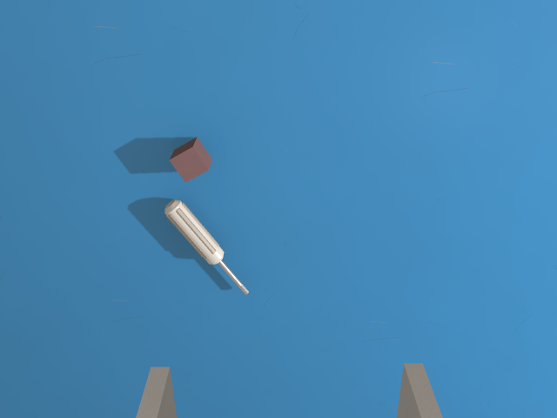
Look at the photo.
Prompt: How far must the end effector travel sideways and vertically to aim directly at the spot at column 343, row 77?
Response: 4.4 cm to the right, 3.8 cm up

Prompt: How far must the end effector travel sideways and vertically to aim directly at the spot at column 444, row 10?
Response: 10.5 cm to the right, 8.1 cm up

Prompt: How far must the end effector travel sideways and vertically to aim directly at the spot at column 7, row 94?
Response: 18.6 cm to the left, 2.7 cm up

Prompt: Determine if the end effector, advanced 28 cm along its pointing direction, would still be short of the cube.
Response: Nope

Prompt: Question for the scene: gripper goes 11 cm ahead in its facing direction — is the screwdriver still beyond it?
Response: Yep

